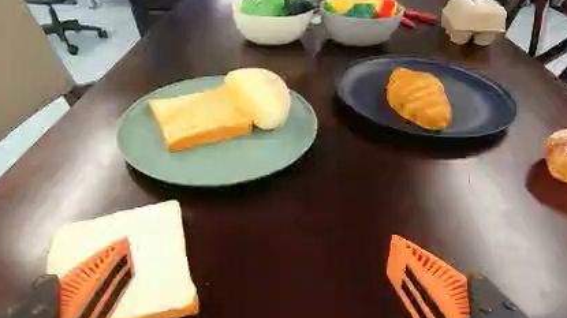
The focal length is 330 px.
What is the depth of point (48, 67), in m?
0.76
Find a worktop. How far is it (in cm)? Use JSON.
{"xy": [331, 231], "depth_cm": 31.5}
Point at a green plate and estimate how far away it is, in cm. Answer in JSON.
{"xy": [220, 163], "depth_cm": 38.2}
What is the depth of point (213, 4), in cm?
87.8
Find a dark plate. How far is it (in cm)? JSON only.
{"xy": [493, 109], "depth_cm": 47.0}
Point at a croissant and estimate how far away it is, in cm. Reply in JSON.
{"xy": [420, 97], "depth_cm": 44.0}
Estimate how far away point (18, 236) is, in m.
0.31
